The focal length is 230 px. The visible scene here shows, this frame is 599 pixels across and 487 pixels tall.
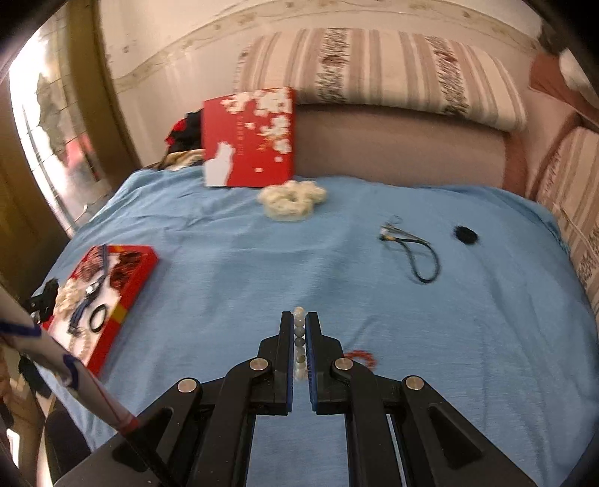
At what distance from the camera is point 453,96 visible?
29.8 centimetres

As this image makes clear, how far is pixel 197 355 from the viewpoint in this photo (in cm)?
24.6

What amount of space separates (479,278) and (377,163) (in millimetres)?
346

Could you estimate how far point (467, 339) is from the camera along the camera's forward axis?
0.205 m

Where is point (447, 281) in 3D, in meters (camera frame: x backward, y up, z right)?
(-0.268, -0.030, 0.209)

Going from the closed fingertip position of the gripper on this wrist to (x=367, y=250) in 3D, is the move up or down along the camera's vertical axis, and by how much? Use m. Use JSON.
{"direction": "up", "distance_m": 0.050}

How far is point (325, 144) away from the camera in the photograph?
0.498m

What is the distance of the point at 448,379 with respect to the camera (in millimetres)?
182

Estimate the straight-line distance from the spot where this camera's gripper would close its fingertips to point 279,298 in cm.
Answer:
16.6

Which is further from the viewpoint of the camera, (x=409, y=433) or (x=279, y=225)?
(x=279, y=225)

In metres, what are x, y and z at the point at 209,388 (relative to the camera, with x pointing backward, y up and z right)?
(-0.063, -0.042, -0.028)

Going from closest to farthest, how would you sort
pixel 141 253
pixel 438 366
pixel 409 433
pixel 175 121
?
1. pixel 409 433
2. pixel 438 366
3. pixel 141 253
4. pixel 175 121

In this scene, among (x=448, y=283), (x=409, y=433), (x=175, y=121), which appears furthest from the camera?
(x=175, y=121)

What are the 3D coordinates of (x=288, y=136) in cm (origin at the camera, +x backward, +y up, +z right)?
(-43.5, 25.8, -1.5)

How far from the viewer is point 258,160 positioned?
1.563ft

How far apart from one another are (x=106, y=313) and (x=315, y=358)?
39.7 cm

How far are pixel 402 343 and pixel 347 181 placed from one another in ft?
1.261

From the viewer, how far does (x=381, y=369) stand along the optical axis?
0.695 ft

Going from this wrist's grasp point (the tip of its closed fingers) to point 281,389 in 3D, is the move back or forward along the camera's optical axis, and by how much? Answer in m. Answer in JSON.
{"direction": "back", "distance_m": 0.064}

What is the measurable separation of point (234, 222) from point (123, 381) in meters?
0.333

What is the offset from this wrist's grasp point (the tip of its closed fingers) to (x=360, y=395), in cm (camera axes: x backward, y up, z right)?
(7.2, -0.3, 1.8)

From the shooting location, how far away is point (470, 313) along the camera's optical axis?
0.225 metres

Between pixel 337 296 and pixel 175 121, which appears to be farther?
pixel 175 121

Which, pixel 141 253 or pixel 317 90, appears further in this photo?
pixel 317 90

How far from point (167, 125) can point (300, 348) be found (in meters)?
1.247

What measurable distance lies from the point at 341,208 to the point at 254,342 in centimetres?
28.3

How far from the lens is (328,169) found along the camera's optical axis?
0.530m
